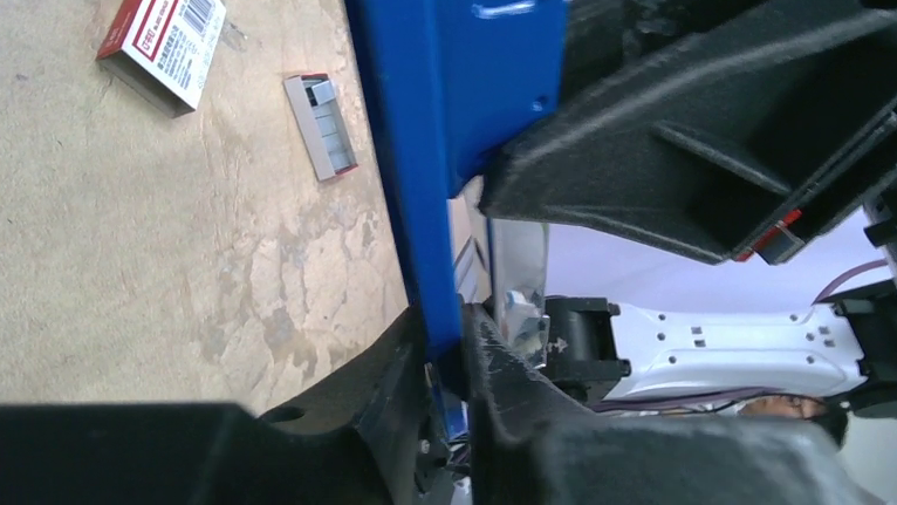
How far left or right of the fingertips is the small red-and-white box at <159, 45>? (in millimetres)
124 millimetres left, roughly.
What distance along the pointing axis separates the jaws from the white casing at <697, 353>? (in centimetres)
Roughly 10.4 centimetres ahead of the tips.
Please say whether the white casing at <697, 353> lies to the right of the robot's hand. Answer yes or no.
yes
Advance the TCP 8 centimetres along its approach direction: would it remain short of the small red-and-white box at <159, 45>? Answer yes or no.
yes
